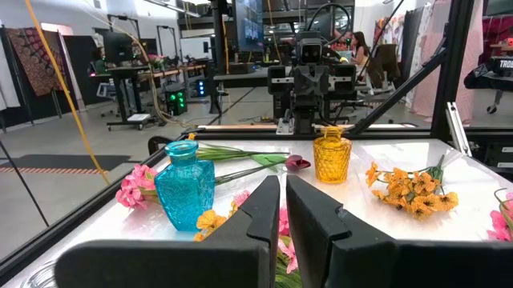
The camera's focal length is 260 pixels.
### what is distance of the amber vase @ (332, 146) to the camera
about 48 cm

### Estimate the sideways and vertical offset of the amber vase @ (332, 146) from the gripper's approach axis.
right: 12 cm / down: 11 cm

